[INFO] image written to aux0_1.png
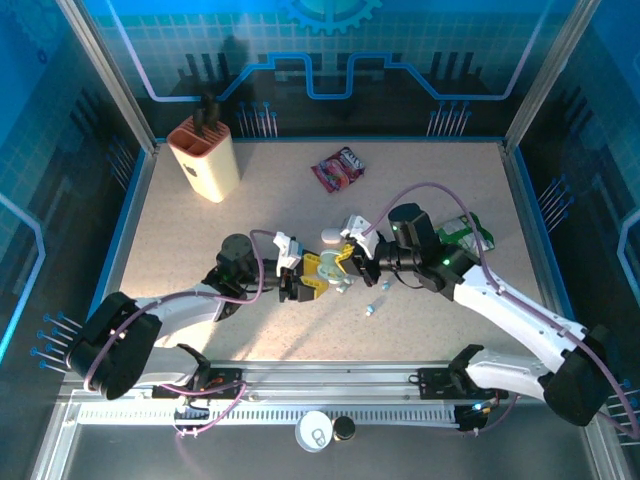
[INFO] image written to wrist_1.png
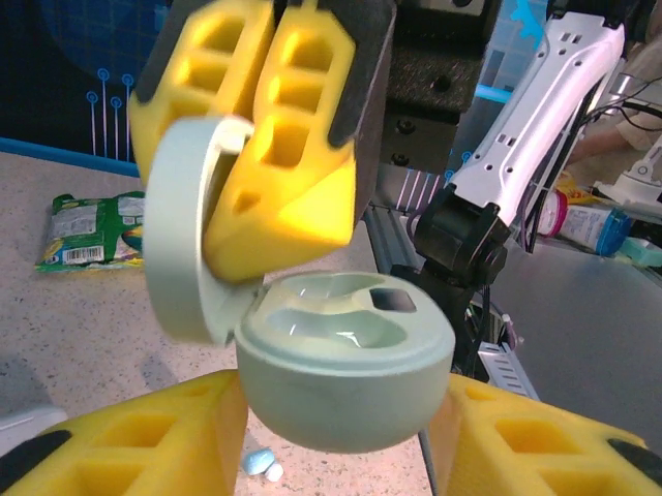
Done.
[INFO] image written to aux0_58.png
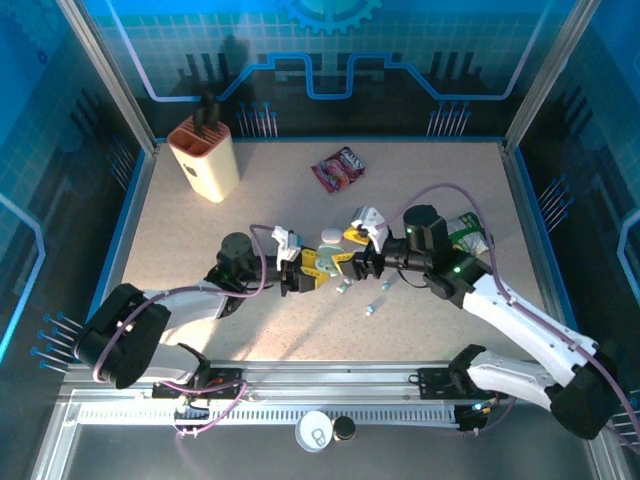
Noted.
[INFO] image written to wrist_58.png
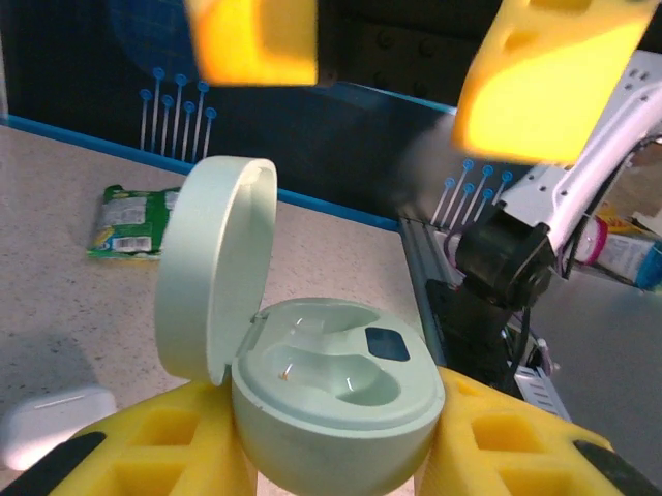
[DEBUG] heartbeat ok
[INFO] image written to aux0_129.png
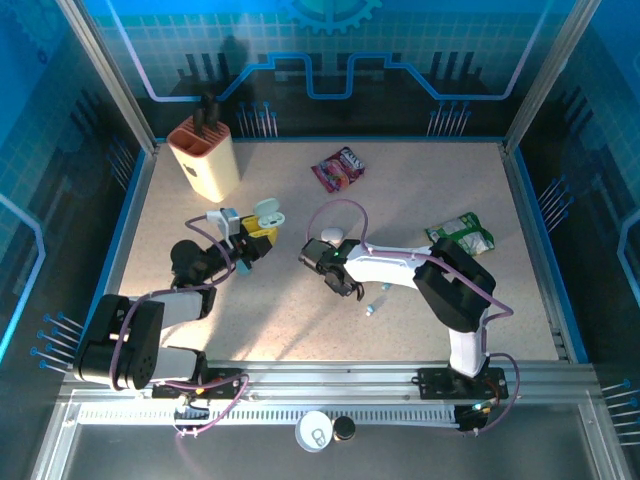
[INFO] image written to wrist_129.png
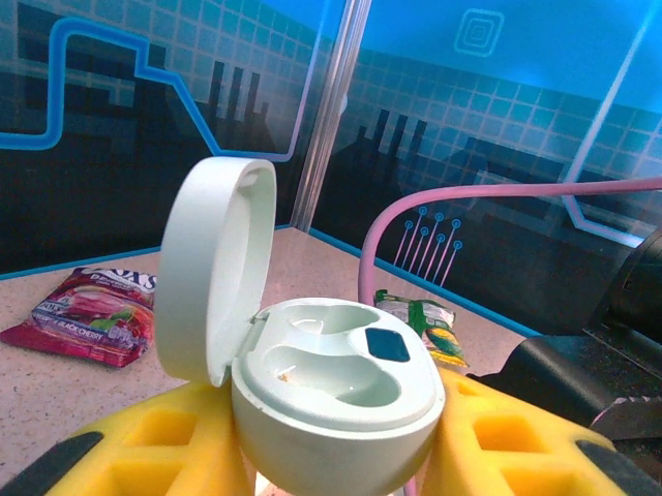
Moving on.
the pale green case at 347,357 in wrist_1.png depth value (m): 0.058
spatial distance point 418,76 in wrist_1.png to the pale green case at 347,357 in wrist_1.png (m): 0.097
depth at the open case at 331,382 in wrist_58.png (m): 0.069
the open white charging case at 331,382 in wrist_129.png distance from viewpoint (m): 0.072
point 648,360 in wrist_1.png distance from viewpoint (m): 0.505
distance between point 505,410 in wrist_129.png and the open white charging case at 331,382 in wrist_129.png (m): 0.030
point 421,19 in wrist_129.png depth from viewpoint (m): 0.778
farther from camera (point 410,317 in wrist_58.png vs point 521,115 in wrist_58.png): point 410,317 in wrist_58.png
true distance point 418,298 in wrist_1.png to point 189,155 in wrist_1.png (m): 0.051
